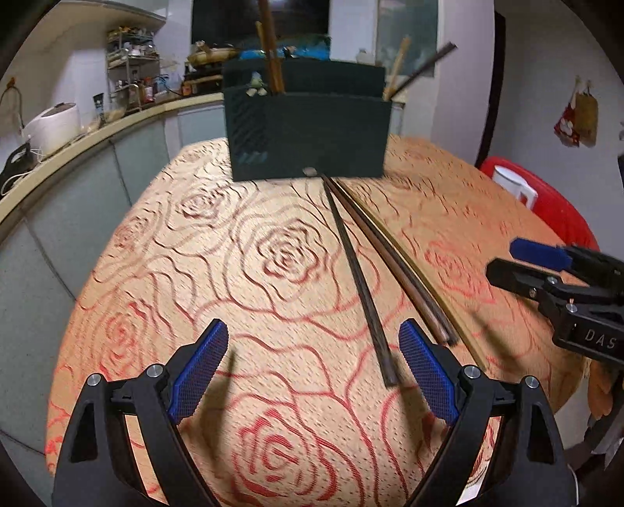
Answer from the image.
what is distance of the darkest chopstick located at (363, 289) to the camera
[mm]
About 165 millimetres.
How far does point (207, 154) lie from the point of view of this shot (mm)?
About 403 millimetres.
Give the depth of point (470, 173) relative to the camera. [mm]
About 394 millimetres.
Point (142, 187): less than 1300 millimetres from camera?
Yep.
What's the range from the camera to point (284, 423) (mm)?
About 98 millimetres.
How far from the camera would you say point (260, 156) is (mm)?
About 277 millimetres.
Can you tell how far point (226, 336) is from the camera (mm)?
About 113 millimetres.
